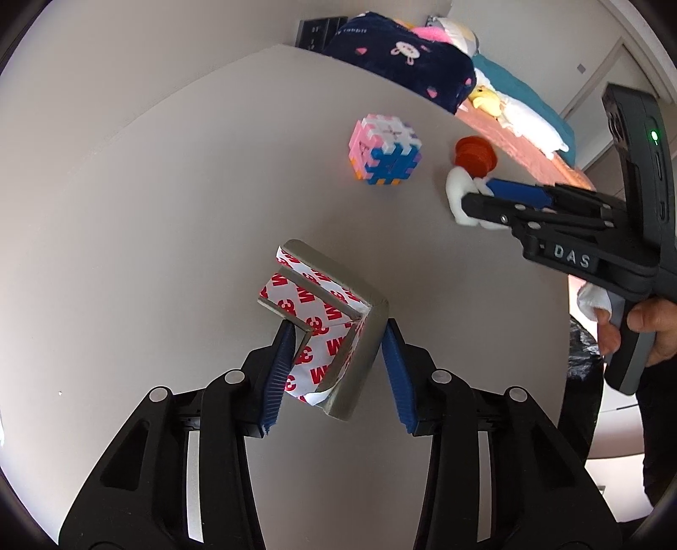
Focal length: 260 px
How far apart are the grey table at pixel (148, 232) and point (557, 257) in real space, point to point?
0.229 m
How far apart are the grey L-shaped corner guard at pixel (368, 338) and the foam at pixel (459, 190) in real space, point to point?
0.129 m
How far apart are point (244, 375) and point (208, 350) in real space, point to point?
0.057 m
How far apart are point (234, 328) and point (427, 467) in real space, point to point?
0.139 m
